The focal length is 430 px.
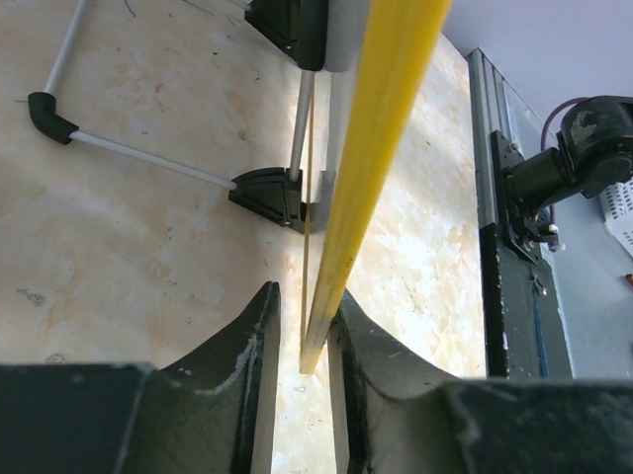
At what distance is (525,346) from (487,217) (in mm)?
148

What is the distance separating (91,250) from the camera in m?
0.181

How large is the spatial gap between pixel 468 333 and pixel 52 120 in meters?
0.325

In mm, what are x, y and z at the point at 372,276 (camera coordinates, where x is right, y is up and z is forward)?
(39, -27, 302)

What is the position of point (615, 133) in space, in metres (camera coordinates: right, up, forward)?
(0.289, 0.100, 0.418)

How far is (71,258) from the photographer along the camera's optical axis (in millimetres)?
175

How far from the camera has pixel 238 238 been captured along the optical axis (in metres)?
0.237

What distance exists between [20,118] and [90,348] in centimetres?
10.7

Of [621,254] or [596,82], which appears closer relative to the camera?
[596,82]

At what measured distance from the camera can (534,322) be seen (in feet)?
1.428

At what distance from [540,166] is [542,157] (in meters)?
0.011

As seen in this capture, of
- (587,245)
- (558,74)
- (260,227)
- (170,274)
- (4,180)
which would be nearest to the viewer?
(4,180)

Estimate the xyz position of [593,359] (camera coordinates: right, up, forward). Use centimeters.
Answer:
(32.6, -14.5, 50.8)

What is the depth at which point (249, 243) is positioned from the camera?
0.790ft

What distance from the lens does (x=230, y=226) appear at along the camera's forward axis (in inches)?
9.32

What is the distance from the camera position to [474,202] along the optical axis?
0.465 meters

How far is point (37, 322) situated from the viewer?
0.518 feet

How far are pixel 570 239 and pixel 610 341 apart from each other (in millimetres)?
147

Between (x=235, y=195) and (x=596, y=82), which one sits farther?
(x=596, y=82)

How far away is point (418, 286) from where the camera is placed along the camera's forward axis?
0.335 meters

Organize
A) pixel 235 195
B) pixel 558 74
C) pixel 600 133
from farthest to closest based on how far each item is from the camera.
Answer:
pixel 558 74 > pixel 600 133 > pixel 235 195

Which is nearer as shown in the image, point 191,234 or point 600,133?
point 191,234

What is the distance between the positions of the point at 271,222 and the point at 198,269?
6.0 centimetres
